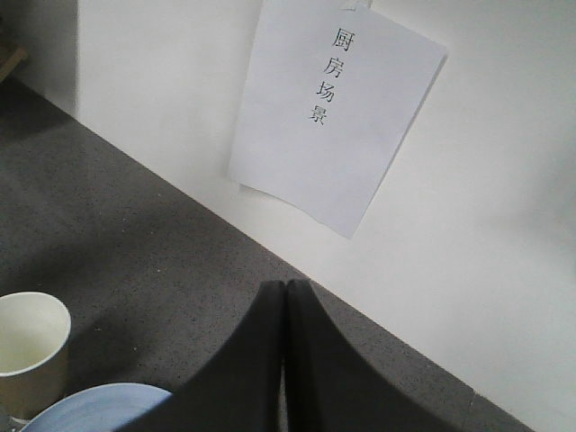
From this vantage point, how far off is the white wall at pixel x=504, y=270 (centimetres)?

around 53.0 cm

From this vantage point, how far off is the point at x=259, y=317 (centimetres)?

around 9.5 cm

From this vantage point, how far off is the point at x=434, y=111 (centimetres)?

around 49.4 cm

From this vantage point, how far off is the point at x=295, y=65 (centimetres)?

around 55.1 cm

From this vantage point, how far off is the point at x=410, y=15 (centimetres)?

around 46.6 cm

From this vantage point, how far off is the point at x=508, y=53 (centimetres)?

around 43.3 cm

